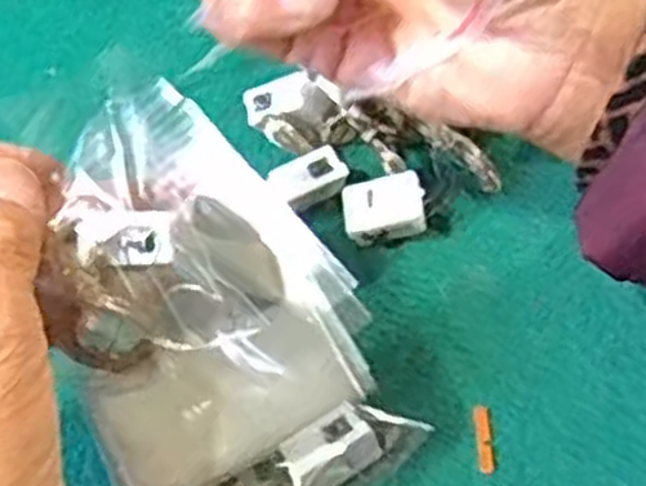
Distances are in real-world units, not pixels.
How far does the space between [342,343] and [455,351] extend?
66mm

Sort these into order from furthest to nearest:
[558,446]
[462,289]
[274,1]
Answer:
1. [462,289]
2. [558,446]
3. [274,1]

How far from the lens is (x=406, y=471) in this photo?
301 millimetres

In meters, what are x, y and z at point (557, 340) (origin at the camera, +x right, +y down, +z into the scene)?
(0.076, 0.032, 0.326)

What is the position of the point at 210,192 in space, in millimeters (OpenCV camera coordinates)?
(-33, -15, 293)

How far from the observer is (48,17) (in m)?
0.424

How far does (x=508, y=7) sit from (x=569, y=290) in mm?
118

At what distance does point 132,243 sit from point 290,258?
51 mm

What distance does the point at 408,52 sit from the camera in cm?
27.6

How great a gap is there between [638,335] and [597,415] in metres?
0.033

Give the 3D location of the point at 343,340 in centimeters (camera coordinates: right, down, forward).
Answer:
(0.6, 2.7, 27.3)

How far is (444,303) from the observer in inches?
13.20

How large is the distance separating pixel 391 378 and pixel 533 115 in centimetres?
9.9

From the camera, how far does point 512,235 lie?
1.147ft

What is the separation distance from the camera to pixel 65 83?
1.308 ft

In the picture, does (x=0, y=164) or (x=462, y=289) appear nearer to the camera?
(x=0, y=164)

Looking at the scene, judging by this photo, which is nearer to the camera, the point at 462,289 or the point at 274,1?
the point at 274,1

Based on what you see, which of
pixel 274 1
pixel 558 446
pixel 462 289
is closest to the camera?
pixel 274 1

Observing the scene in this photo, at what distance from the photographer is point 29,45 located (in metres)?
0.414

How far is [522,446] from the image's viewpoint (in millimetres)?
306

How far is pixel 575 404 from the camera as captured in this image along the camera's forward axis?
312 millimetres

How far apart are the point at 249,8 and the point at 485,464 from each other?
15.1 centimetres
